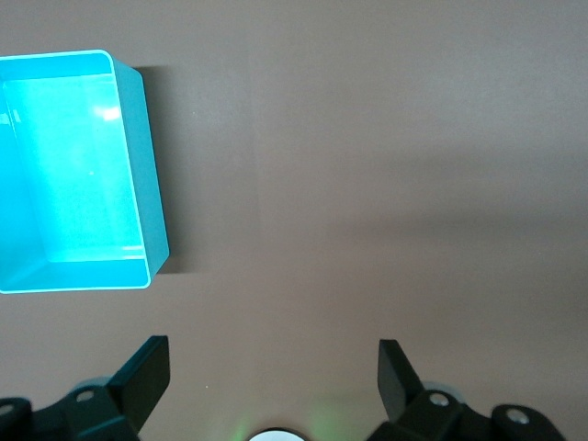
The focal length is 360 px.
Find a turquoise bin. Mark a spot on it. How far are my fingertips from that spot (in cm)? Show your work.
Where the fingertips would meet: at (274, 359), depth ≈ 16.4 cm
Turquoise bin: at (83, 227), depth ≈ 60.4 cm
Ahead = object depth - fingertip depth = 60.4 - 16.4 = 44.0 cm
Right of the fingertips ≈ -35.5 cm
Down from the fingertips ≈ -5.7 cm
Distance = sqrt(ahead^2 + right^2 + down^2) = sqrt(44.0^2 + (-35.5)^2 + (-5.7)^2) = 56.8 cm
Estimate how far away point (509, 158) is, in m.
0.547
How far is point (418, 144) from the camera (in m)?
0.546
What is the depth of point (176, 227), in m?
0.597
